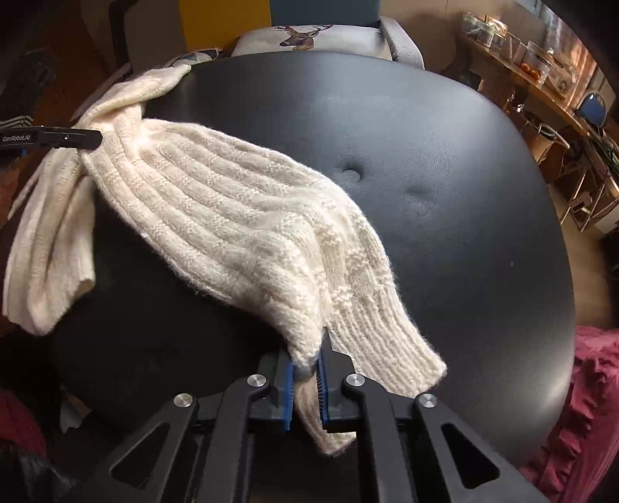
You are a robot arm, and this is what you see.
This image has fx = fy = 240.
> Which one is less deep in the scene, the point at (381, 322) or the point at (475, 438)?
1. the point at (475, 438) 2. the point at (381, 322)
1
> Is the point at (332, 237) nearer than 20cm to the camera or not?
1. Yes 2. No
1
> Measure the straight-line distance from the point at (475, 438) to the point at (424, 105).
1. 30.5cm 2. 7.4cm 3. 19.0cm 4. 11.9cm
1
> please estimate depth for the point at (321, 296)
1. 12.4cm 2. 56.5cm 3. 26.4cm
1
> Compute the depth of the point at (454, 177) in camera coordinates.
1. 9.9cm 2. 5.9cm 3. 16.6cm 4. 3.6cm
3
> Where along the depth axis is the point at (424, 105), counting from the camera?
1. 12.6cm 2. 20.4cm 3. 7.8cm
2
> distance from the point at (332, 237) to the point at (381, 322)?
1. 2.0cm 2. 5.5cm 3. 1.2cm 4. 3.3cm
2
